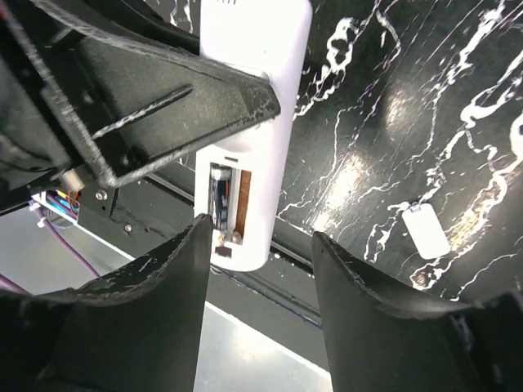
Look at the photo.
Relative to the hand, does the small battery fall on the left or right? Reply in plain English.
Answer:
To center on the small battery, the arm must translate left.
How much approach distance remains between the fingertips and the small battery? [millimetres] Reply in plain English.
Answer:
Measured along the approach axis, the fingertips are short of the small battery by 27 mm.
